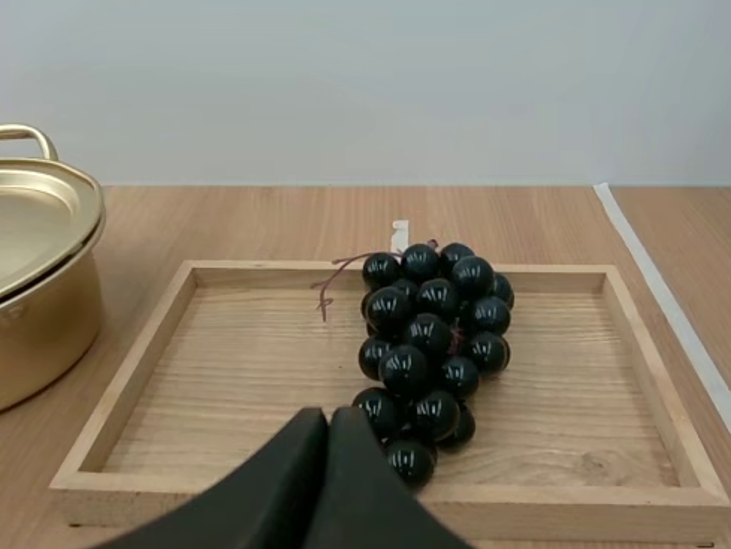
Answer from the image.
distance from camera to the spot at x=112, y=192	49.1 cm
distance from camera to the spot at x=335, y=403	27.8 cm
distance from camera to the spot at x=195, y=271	35.3 cm
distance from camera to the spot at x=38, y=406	29.7 cm
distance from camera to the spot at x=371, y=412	22.6 cm
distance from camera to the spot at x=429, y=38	41.2 cm
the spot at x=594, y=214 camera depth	42.9 cm
